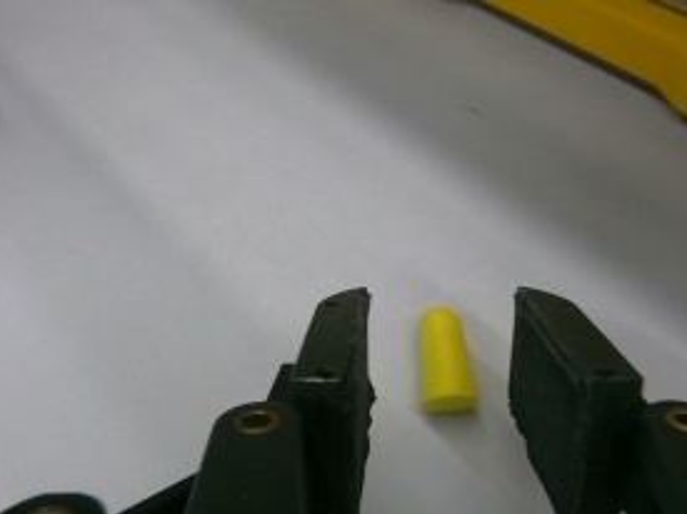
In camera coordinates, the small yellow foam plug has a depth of 5 in.
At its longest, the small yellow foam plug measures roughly 1 in.
